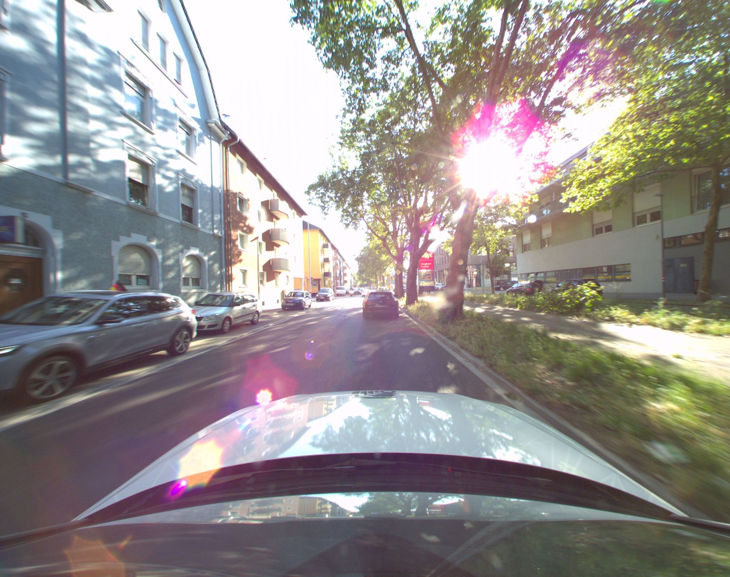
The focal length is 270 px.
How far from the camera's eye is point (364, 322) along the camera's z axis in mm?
11885

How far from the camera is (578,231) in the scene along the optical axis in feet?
87.6

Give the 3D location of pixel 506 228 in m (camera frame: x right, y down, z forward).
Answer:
(15.33, -6.50, 30.71)

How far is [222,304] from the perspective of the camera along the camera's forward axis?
10.7 metres

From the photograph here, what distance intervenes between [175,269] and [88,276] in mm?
4128

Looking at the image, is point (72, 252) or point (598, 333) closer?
point (598, 333)

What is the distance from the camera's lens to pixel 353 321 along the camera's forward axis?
12.1 metres

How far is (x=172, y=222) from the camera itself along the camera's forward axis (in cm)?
1316

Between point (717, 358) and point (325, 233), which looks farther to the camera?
point (325, 233)

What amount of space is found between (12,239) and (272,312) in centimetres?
1241

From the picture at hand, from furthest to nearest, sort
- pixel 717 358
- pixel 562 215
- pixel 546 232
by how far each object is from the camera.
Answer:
1. pixel 546 232
2. pixel 562 215
3. pixel 717 358

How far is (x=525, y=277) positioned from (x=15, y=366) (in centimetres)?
4150

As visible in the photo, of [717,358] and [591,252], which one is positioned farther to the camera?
[591,252]

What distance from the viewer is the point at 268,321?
13.8 meters

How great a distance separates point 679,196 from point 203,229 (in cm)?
3007

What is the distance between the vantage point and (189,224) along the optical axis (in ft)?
46.9

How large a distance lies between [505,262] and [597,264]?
25.0m

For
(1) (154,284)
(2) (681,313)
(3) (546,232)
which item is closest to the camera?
(2) (681,313)

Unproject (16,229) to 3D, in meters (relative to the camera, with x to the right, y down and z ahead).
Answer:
(-8.10, -1.31, 6.26)

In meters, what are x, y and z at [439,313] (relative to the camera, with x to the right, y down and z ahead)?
(2.43, 0.94, 9.61)

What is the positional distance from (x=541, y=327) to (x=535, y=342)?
2.32 metres

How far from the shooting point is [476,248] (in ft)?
116

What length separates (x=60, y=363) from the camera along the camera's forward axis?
447cm
